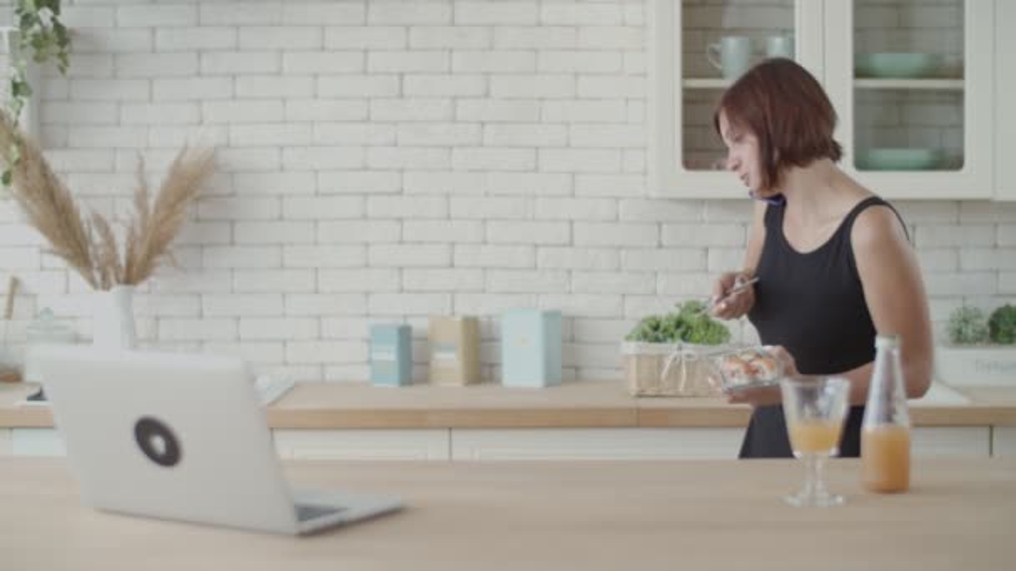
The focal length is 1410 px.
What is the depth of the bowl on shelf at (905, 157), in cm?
406.2
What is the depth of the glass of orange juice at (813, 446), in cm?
209.8
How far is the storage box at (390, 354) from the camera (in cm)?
428.1
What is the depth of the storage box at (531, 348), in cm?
427.3
